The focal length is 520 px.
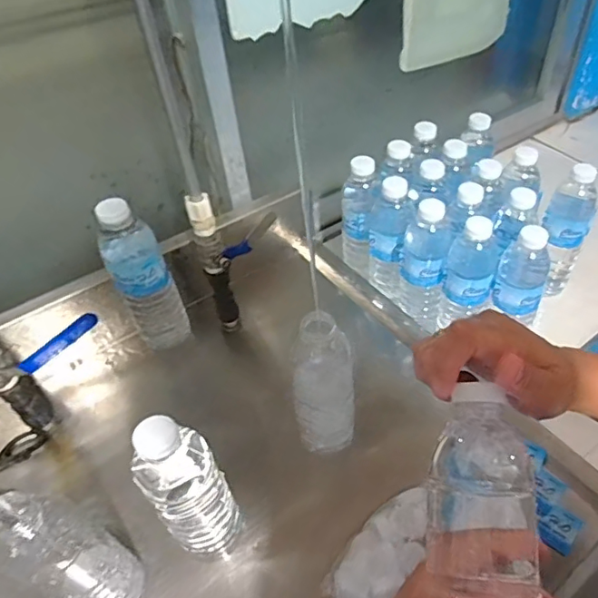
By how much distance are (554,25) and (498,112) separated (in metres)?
0.20

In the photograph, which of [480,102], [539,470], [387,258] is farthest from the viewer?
[480,102]

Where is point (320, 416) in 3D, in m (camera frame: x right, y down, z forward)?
(0.024, 0.119, 0.517)

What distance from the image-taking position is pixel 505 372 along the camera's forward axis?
0.27 meters

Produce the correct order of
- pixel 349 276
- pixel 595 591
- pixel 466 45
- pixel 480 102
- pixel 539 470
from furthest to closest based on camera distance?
pixel 480 102 > pixel 466 45 > pixel 349 276 > pixel 539 470 > pixel 595 591

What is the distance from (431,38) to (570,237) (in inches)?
15.13

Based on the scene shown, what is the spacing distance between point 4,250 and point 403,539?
57.1 centimetres

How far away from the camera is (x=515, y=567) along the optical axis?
0.28 metres

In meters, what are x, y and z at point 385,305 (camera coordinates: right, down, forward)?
(0.127, 0.011, 0.739)

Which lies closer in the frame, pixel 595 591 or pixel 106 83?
pixel 595 591

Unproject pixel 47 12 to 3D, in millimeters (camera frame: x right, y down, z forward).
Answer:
(-322, -373, 767)

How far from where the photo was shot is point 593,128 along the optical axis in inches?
41.63

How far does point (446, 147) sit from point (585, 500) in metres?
0.47

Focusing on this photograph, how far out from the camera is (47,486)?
600 millimetres

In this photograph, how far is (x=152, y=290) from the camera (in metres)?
0.63

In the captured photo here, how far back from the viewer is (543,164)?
103.3 cm

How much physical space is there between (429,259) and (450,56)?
41.2cm

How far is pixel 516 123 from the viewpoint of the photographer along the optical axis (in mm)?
1096

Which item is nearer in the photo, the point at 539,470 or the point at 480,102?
the point at 539,470

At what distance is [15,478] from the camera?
1.972 feet

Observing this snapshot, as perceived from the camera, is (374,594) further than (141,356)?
No

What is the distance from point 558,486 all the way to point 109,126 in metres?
0.72

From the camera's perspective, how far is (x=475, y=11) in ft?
2.71
